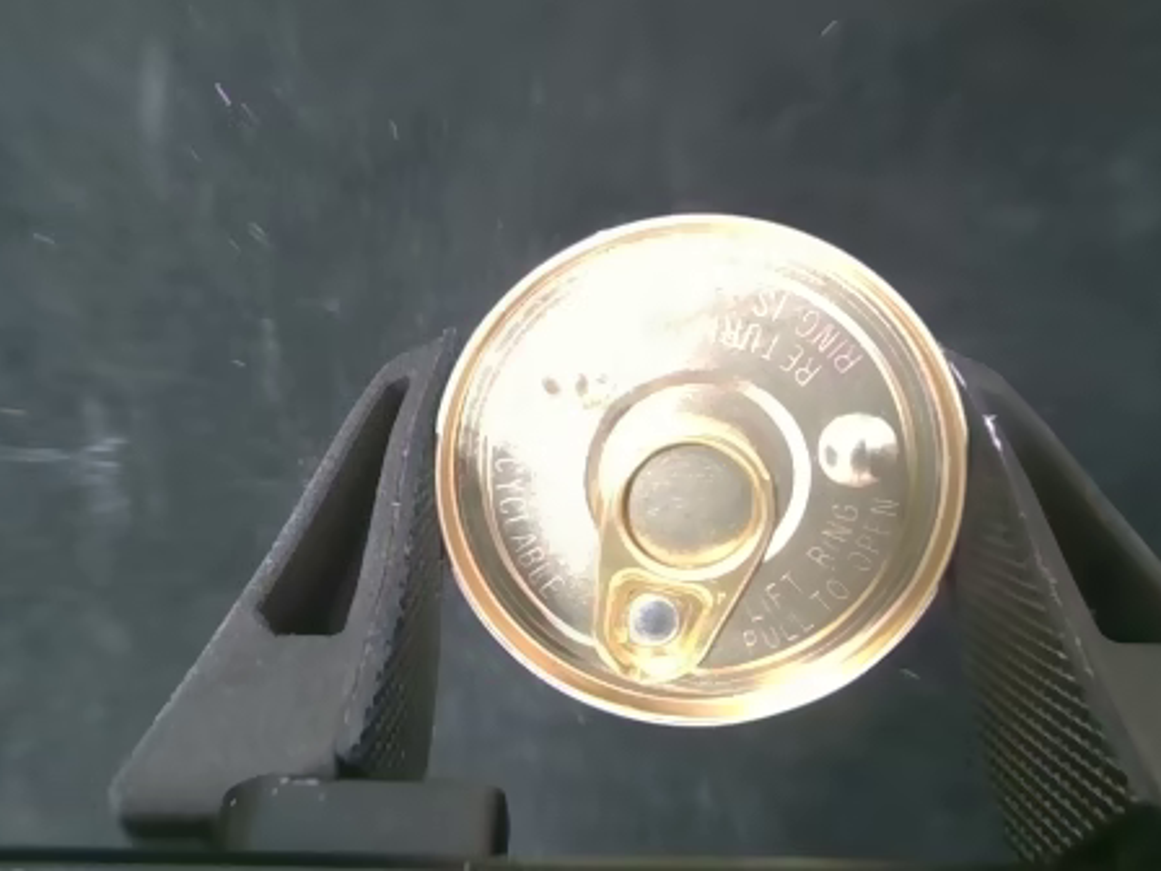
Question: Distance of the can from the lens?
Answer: roughly 10.1 cm

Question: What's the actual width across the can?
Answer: roughly 6.6 cm

